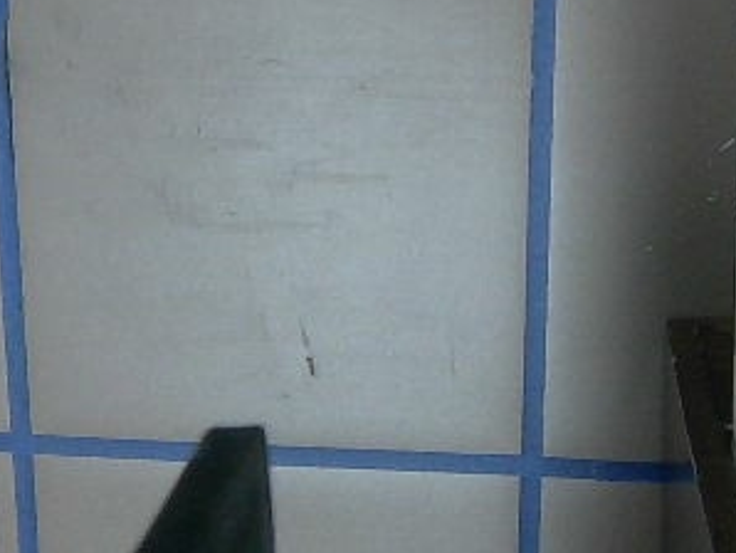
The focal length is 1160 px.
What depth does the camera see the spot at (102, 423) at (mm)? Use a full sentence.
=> Relative to the camera, the spot at (102, 423) sits at a depth of 564 millimeters.
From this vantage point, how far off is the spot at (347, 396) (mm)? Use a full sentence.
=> Relative to the camera, the spot at (347, 396) sits at a depth of 539 millimeters.
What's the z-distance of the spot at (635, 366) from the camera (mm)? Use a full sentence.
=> From the lens, the spot at (635, 366) is about 509 millimeters away.
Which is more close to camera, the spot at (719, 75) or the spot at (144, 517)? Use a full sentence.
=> For the spot at (719, 75) versus the spot at (144, 517), closer to the camera is the spot at (719, 75).
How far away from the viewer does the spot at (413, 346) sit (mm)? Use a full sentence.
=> From the lens, the spot at (413, 346) is about 526 millimeters away.
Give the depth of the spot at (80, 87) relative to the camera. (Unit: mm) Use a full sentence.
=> The range from the camera to the spot at (80, 87) is 522 millimeters.
